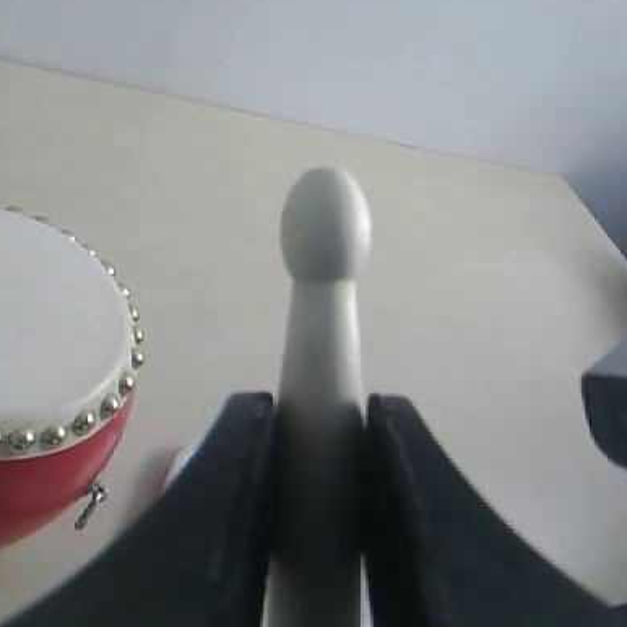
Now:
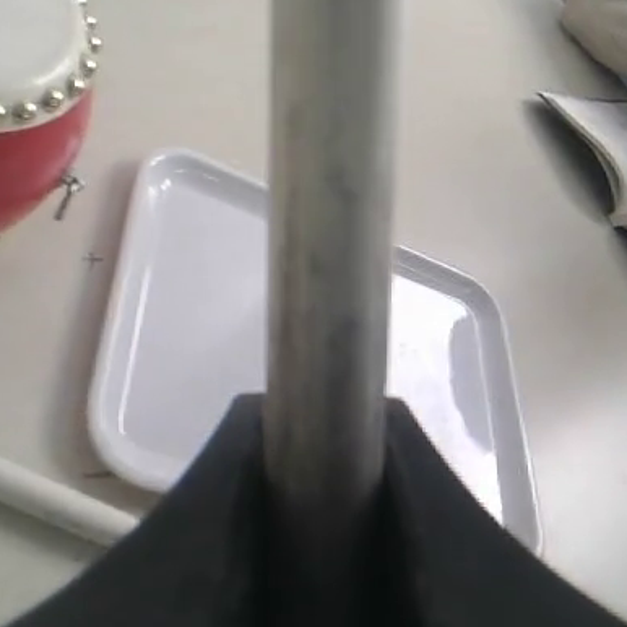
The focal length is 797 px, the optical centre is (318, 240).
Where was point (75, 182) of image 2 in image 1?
[100, 491]
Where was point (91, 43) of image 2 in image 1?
[135, 359]
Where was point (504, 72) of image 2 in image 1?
[569, 347]
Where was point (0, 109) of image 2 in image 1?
[30, 436]
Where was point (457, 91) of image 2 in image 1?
[518, 368]
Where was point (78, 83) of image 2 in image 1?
[113, 403]
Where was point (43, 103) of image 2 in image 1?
[74, 426]
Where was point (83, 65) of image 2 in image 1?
[122, 383]
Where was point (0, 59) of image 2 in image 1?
[40, 384]
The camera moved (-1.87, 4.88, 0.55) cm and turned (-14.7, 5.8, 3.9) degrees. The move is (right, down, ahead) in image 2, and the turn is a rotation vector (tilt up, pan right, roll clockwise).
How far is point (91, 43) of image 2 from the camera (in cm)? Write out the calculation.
Match in image 1: (135, 359)
Lens distortion: small
Without the rotation = (135, 359) rotated by (14.7, -5.8, -3.9) degrees = (51, 169)
Shift in y = 169 − 43 = 126 px
Pixels from centre = 169 − 240 = -71 px
Depth = (focal length × move down − pixels from centre × move ahead) ÷ shift = (797 × 4.88 − (-71) × 0.55) ÷ 126 = (3889.36 − (-39.05)) ÷ 126 = 3928.41 ÷ 126 = 31.2 cm
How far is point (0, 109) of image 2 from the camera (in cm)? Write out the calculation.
Match in image 1: (30, 436)
Lens distortion: small
Without the rotation = (30, 436) rotated by (14.7, -5.8, -3.9) degrees = (-47, 253)
Shift in y = 253 − 109 = 144 px
Pixels from centre = 253 − 240 = 13 px
Depth = (focal length × move down − pixels from centre × move ahead) ÷ shift = (797 × 4.88 − 13 × 0.55) ÷ 144 = (3889.36 − 7.15) ÷ 144 = 3882.21 ÷ 144 = 27.0 cm
